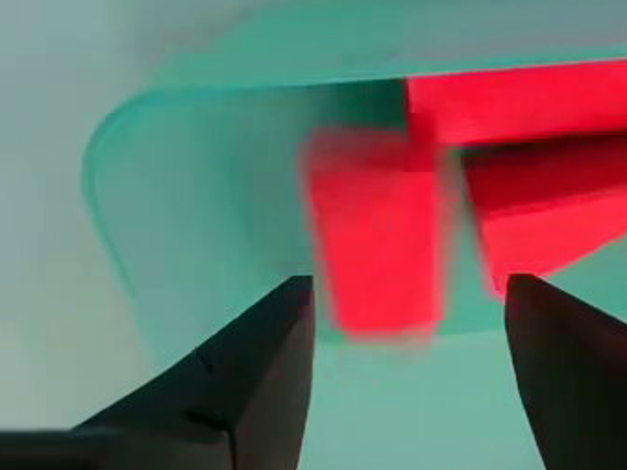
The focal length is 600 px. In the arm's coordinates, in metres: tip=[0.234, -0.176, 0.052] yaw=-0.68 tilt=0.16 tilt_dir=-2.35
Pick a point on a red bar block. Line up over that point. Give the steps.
Red bar block: pixel (600, 97)
Spot straight below the gripper: (418, 232)
Offset right in the image ≈ 0.036 m
Offset up in the image ≈ 0.029 m
Image right, in the arm's axes = (cos(yaw), sin(yaw)) = (cos(-0.68), sin(-0.68)) = (0.778, -0.629)
Image up, in the arm's axes = (-sin(yaw), cos(yaw)) = (0.629, 0.778)
Move = offset right × image right + offset up × image up = 0.036 × (0.778, -0.629) + 0.029 × (0.629, 0.778) = (0.046, 0.000) m
Target = tip + move = (0.234, -0.176) + (0.046, 0.000) = (0.280, -0.176) m
Distance to move = √(0.046² + 0.000²) = 0.046 m
Lined up already (within 0.02 m)? 0.046 ≥ 0.02, so no
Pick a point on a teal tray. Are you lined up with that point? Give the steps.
Teal tray: pixel (418, 452)
Spot straight below the gripper: (418, 232)
Offset right in the image ≈ 0.007 m
Offset up in the image ≈ -0.117 m
Image right, in the arm's axes = (cos(yaw), sin(yaw)) = (cos(-0.68), sin(-0.68)) = (0.778, -0.629)
Image up, in the arm's axes = (-sin(yaw), cos(yaw)) = (0.629, 0.778)
Move = offset right × image right + offset up × image up = 0.007 × (0.778, -0.629) + (-0.117) × (0.629, 0.778) = (-0.068, -0.095) m
Target = tip + move = (0.234, -0.176) + (-0.068, -0.095) = (0.166, -0.271) m
Distance to move = √((-0.068)² + (-0.095)²) = 0.117 m
Lined up (within 0.02 m)? 0.117 ≥ 0.02, so no
